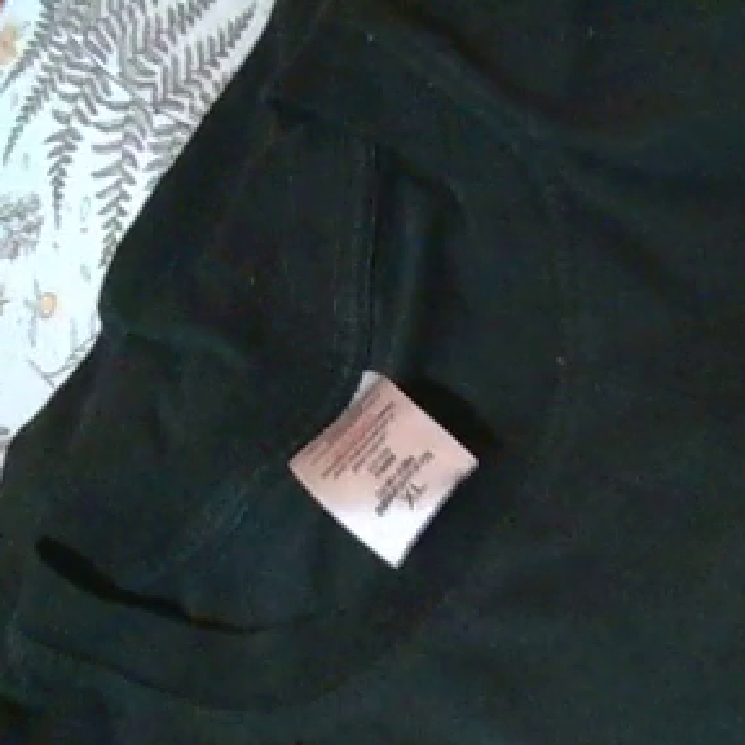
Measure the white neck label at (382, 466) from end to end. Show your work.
Real size ≈ 3.1 cm
Edge pixels: (338, 521), (426, 415)
Size in the image = √((426 − 338)² + (521 − 415)²) = 138 px
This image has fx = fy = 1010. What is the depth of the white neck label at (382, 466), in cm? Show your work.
Distance from the camera = focal length × real size ÷ size in the image = 1010 × 3.1 ÷ 138 = 22.7 cm
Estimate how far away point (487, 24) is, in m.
0.219
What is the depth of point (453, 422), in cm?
22.8
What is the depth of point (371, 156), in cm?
23.7
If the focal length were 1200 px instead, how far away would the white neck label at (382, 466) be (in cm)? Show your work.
Distance from the camera = focal length × real size ÷ size in the image = 1200 × 3.1 ÷ 138 = 27.0 cm
